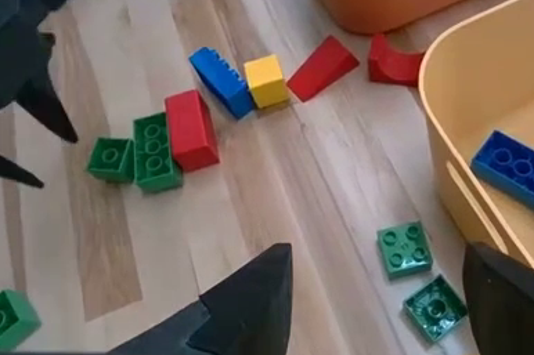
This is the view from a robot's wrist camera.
Determine if the end effector, advanced 8.8 centimeters along its pointing direction, would still be short of the blue block @ (525, 173). Yes or no? Yes
Determine if the end effector, advanced 43 centimeters along its pointing direction, would still be short of the red block @ (190, 123). Yes or no? No
Determine if the end effector, advanced 8 centimeters along its pointing direction, would still be short of the small green block @ (4, 321). Yes or no? Yes
Gripper needs to go left or right to reach the red block @ (190, 123)? It's left for the red block @ (190, 123).
Tell me the up/down offset of the small green block @ (4, 321) relative to the end effector's line of sight in the wrist image. Give it in centimetres. Roughly 14.9 centimeters down.
Sideways distance, fingertips to the blue block @ (525, 173)? Give it in centimetres. Should be 12.9 centimeters right.
